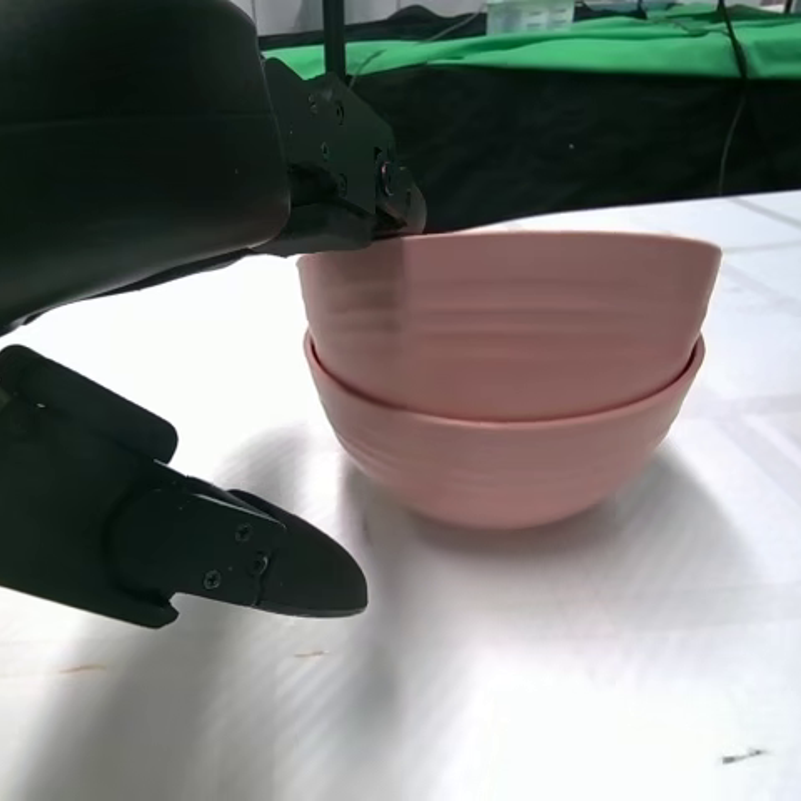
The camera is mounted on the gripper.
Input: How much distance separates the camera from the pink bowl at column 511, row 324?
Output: 0.154 m.
